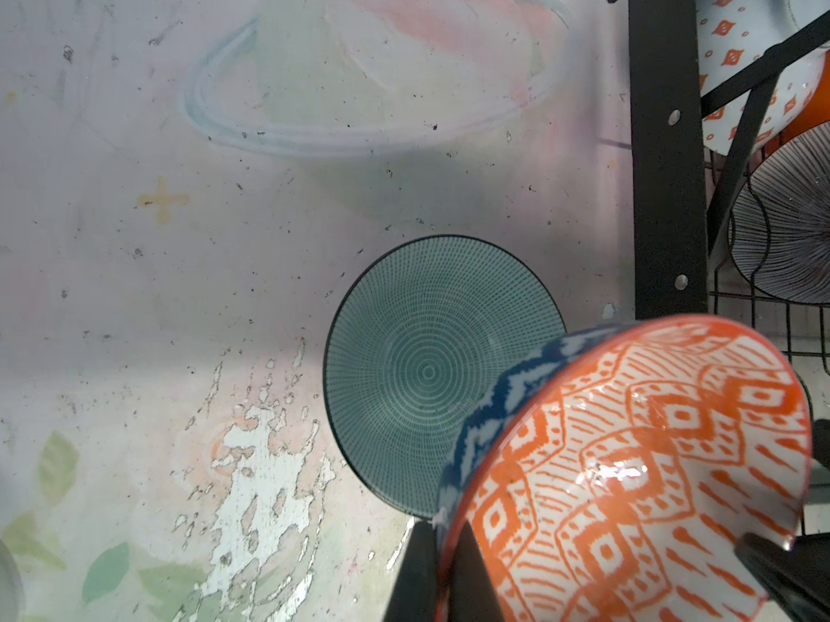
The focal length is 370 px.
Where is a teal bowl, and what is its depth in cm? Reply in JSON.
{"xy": [427, 372], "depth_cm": 20.2}
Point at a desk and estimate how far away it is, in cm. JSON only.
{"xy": [123, 217], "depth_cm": 19.9}
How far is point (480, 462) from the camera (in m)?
0.074
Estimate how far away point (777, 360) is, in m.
0.092
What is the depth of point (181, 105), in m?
0.211
